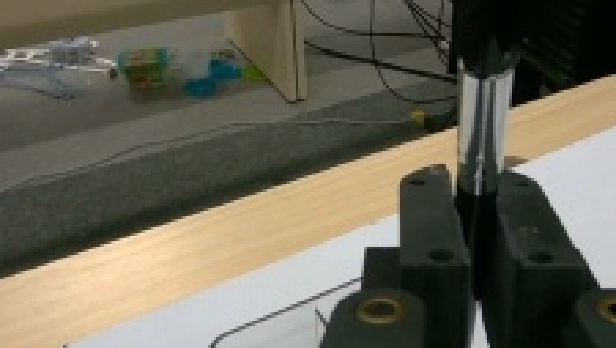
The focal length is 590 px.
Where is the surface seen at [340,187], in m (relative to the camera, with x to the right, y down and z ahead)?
(0.028, 0.011, 0.483)

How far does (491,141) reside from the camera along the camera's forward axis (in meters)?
0.090

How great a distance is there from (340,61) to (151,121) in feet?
2.171

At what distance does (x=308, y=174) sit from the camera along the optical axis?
1.555 metres

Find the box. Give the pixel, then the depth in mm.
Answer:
(283, 343), 230 mm

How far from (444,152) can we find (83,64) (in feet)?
5.899

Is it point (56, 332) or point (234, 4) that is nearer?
point (56, 332)

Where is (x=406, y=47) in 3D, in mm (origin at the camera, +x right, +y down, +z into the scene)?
(364, -460, 2137)

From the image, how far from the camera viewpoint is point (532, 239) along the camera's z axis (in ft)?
0.262

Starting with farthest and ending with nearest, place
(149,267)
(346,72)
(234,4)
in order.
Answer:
(346,72) > (234,4) > (149,267)

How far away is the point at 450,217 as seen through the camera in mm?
90

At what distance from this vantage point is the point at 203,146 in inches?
65.71

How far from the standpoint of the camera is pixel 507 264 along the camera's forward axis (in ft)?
0.260

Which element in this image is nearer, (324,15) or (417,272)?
(417,272)

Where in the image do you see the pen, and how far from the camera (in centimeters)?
(480, 116), 8.8 centimeters

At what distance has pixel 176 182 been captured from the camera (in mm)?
1546

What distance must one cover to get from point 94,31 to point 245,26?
56.6cm

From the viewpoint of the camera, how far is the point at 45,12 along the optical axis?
144.1cm

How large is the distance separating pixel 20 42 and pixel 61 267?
1.183 meters
